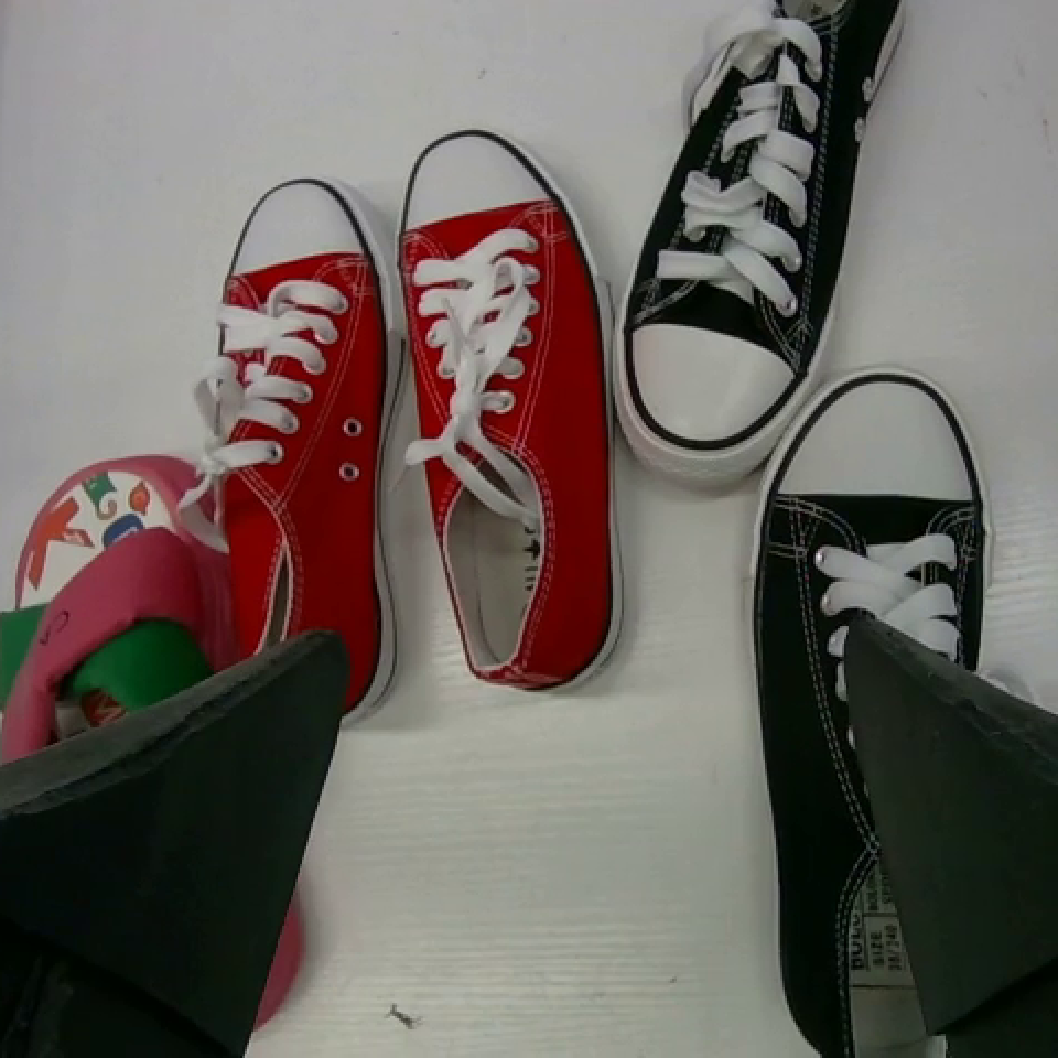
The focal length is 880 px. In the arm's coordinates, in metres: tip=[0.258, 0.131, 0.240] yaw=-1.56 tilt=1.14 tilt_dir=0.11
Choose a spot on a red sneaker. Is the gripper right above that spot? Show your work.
Red sneaker: pixel (503, 307)
Going straight down, the gripper lands at: (724, 713)
Offset right in the image ≈ -0.074 m
Offset up in the image ≈ 0.154 m
Image right, in the arm's axes = (cos(yaw), sin(yaw)) = (cos(-1.56), sin(-1.56)) = (0.011, -1.000)
Image up, in the arm's axes = (-sin(yaw), cos(yaw)) = (1.000, 0.011)
Move = offset right × image right + offset up × image up = -0.074 × (0.011, -1.000) + 0.154 × (1.000, 0.011) = (0.153, 0.076) m
Target = tip + move = (0.258, 0.131) + (0.153, 0.076) = (0.411, 0.207) m
Length of the move = √(0.153² + 0.076²) = 0.171 m
Lined up (within 0.02 m)? 0.171 ≥ 0.02, so no
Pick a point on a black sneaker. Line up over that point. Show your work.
Black sneaker: pixel (743, 247)
Going straight down, the gripper lands at: (724, 713)
Offset right in the image ≈ 0.020 m
Offset up in the image ≈ 0.172 m
Image right, in the arm's axes = (cos(yaw), sin(yaw)) = (cos(-1.56), sin(-1.56)) = (0.011, -1.000)
Image up, in the arm's axes = (-sin(yaw), cos(yaw)) = (1.000, 0.011)
Move = offset right × image right + offset up × image up = 0.020 × (0.011, -1.000) + 0.172 × (1.000, 0.011) = (0.172, -0.018) m
Target = tip + move = (0.258, 0.131) + (0.172, -0.018) = (0.430, 0.113) m
Length of the move = √(0.172² + (-0.018)²) = 0.173 m
Lined up before moving (within 0.02 m)? 0.173 ≥ 0.02, so no
